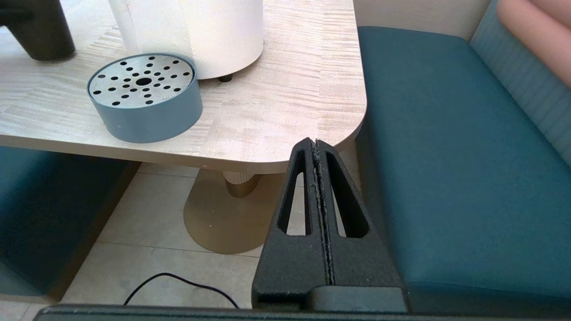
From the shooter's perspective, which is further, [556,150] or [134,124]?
[556,150]

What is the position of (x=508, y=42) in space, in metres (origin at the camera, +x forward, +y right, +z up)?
(1.096, 0.872, 0.468)

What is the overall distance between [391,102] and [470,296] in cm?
59.0

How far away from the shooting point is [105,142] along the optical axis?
0.327m

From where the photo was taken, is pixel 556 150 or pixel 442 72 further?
pixel 442 72

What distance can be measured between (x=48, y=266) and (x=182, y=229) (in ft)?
1.278

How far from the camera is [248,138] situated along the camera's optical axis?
13.44 inches

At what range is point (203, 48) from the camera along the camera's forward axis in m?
0.371

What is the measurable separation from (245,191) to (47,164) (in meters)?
0.622

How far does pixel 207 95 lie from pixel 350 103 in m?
0.200

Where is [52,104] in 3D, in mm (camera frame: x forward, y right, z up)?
(387, -320, 78)

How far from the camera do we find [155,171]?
1.236m

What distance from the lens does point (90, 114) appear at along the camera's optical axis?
14.47 inches

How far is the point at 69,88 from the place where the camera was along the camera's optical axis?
41.2cm

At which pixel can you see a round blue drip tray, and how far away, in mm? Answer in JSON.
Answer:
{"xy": [143, 95], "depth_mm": 313}

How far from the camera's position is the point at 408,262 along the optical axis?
564 mm

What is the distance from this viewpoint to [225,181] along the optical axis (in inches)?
47.61

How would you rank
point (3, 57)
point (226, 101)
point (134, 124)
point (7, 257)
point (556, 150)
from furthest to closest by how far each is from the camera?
point (556, 150) → point (7, 257) → point (3, 57) → point (226, 101) → point (134, 124)
